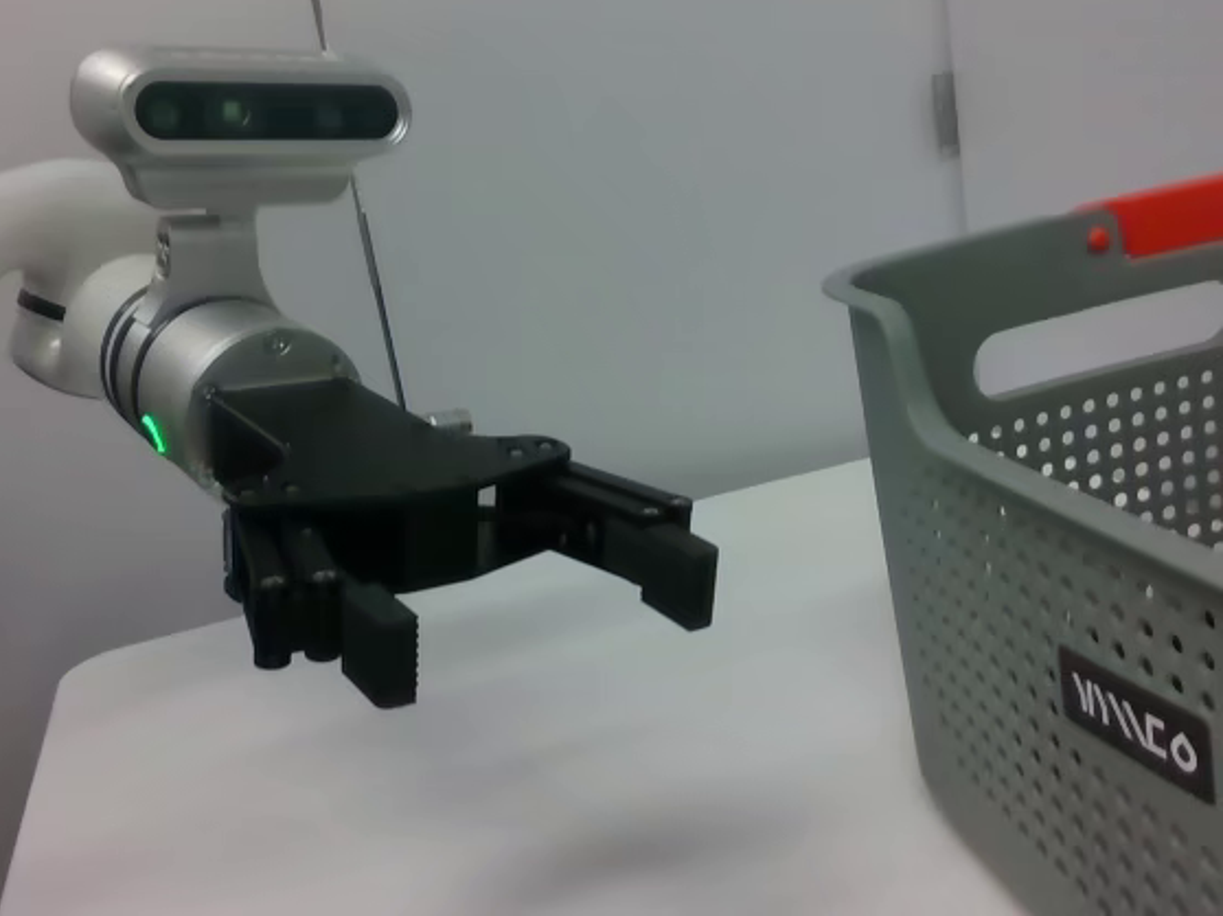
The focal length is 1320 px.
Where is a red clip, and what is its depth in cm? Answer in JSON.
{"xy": [1158, 213], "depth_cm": 50.2}
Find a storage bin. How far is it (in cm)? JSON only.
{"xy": [1048, 546], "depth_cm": 34.9}
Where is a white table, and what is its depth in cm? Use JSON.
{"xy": [544, 787], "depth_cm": 53.6}
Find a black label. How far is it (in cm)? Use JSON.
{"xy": [1136, 726], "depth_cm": 32.9}
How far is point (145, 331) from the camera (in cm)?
42.6
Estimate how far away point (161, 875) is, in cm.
53.1
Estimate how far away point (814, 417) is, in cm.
86.4
